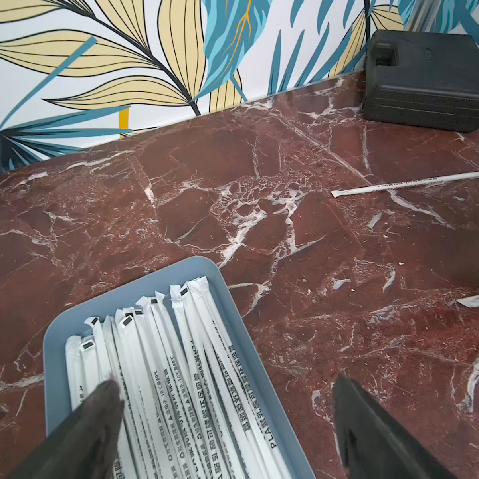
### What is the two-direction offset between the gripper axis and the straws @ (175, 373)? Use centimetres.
left 5.1, down 14.6

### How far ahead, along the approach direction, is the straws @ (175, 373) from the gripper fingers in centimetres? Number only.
12.0

